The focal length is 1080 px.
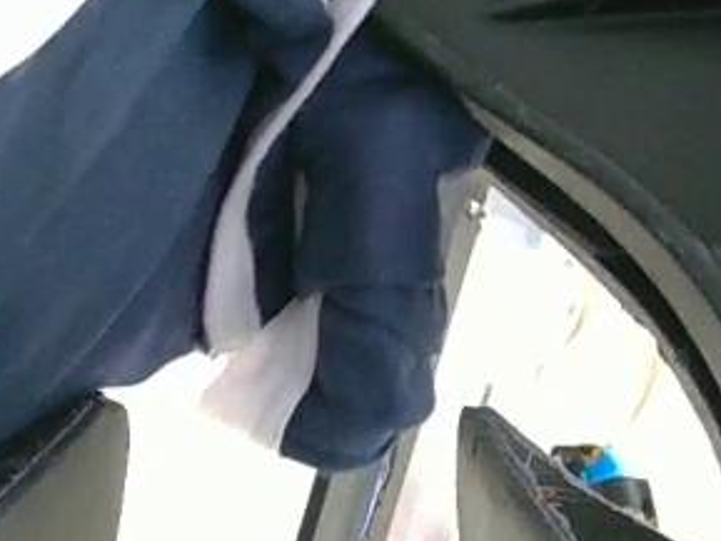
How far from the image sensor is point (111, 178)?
12.5cm

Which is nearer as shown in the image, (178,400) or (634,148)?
(634,148)

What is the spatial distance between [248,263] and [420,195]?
0.087 ft

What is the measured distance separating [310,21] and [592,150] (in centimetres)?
4.0

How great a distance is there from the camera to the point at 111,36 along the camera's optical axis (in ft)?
0.359

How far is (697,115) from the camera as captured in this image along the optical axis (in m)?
0.144

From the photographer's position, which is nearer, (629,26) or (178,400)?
(629,26)

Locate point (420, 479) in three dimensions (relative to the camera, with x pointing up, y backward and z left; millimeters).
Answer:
(-102, -522, -29)

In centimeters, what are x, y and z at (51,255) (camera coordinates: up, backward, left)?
(0.2, -11.8, 3.4)

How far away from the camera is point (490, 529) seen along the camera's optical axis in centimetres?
11.4

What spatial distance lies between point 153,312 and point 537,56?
64 mm

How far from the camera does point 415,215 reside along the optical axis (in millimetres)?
156

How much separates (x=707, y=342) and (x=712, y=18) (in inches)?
1.75

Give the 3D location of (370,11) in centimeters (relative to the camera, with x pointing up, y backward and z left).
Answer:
(3.7, -15.8, -0.1)

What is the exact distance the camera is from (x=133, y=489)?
17.2 centimetres

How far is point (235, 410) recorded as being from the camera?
0.162 metres

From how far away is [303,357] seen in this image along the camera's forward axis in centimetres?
16.0

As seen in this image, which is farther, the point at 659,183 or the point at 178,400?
the point at 178,400

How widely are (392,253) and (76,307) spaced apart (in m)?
0.048

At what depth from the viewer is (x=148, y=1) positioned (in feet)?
0.375

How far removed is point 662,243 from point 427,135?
39mm
